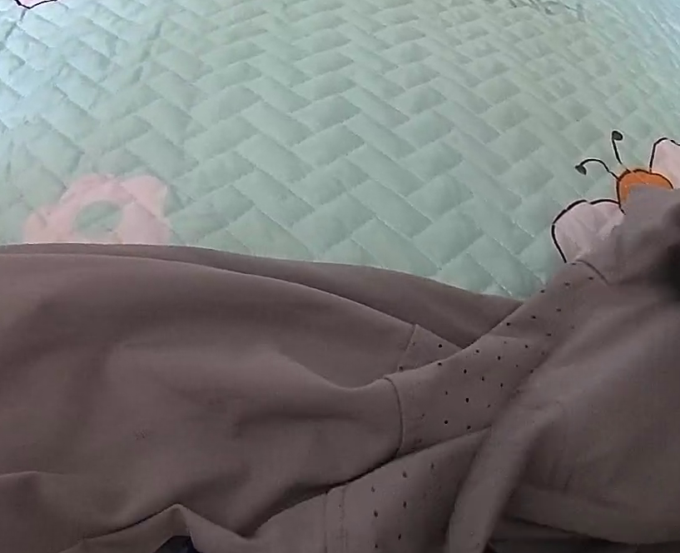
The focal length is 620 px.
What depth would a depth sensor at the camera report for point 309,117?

0.263m or so.

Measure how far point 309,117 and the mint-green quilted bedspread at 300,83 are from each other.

I get 0.026m.

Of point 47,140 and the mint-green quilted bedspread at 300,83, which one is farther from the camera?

It would be the mint-green quilted bedspread at 300,83.

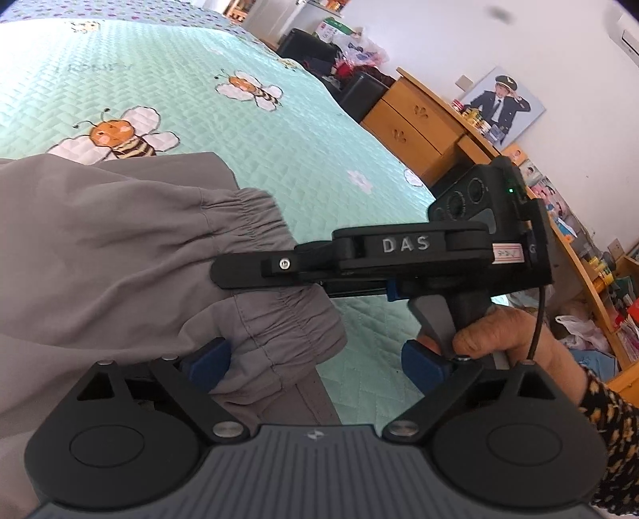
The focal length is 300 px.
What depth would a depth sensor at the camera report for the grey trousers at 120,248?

0.130m or so.

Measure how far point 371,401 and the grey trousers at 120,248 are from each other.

I get 0.187m.

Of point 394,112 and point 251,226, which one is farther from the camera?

It would be point 394,112.

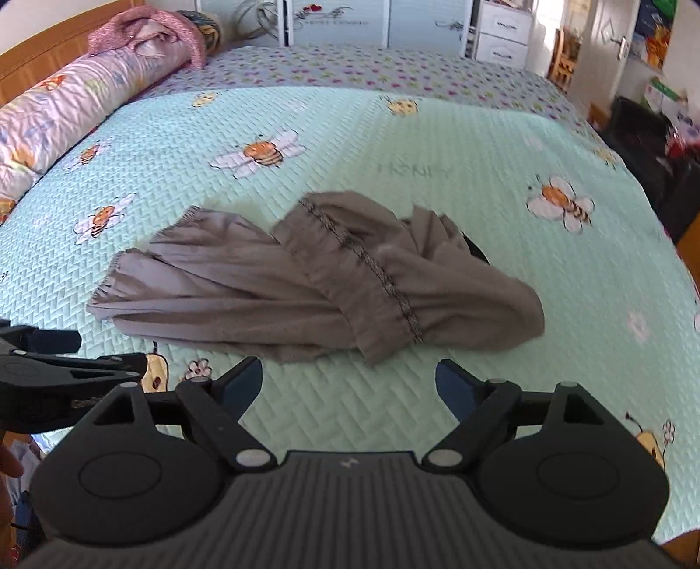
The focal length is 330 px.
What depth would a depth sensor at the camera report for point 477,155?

0.586m or so.

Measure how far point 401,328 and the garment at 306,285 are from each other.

I get 0.107m.

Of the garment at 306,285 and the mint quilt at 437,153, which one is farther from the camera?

It would be the mint quilt.

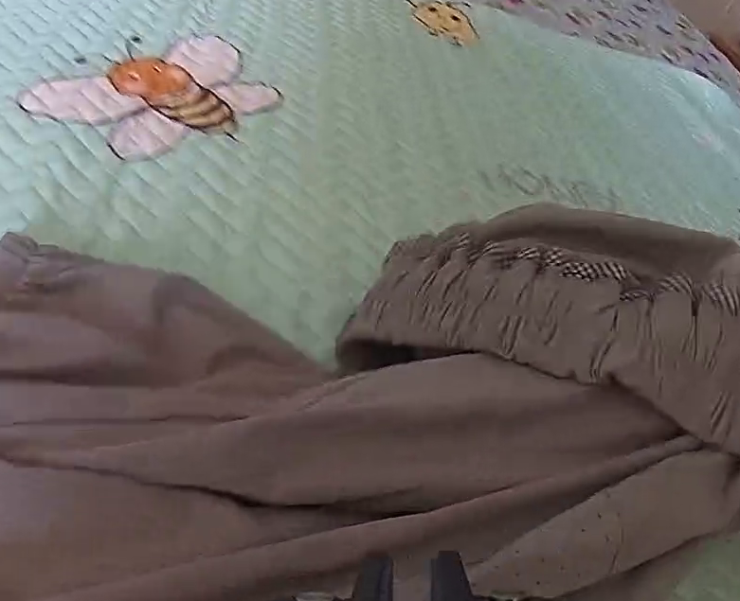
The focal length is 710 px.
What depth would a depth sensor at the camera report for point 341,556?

0.226m or so.

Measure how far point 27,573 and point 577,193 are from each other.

I get 0.468m.

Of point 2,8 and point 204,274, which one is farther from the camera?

It would be point 2,8.

